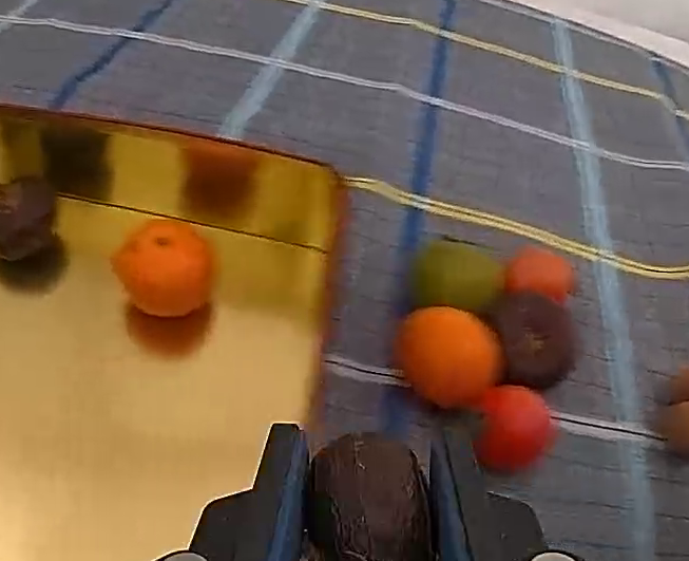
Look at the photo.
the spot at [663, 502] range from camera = 230 millimeters.
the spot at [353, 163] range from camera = 341 millimeters.
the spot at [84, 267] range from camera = 261 millimeters.
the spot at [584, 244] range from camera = 331 millimeters.
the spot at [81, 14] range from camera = 415 millimeters.
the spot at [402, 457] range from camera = 112 millimeters.
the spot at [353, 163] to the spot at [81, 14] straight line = 246 millimeters.
